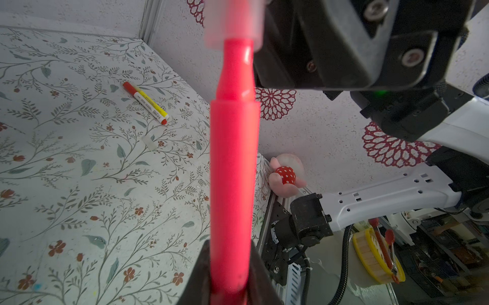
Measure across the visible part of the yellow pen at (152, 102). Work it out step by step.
Actual size ~ 14.0 cm
Opposite edges: (133, 84), (168, 117)
Size in pixels = sqrt((168 - 133)**2 + (117 - 84)**2) = 48 px
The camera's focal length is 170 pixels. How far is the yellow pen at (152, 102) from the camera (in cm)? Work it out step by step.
Distance = focal length * actual size / size in pixels = 170 * 14.0 / 48 = 49.6 cm
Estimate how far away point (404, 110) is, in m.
0.16
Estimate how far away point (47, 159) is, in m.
0.27
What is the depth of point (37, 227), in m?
0.22
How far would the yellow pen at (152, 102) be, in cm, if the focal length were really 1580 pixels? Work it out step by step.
Distance = focal length * actual size / size in pixels = 1580 * 14.0 / 48 = 460.8 cm
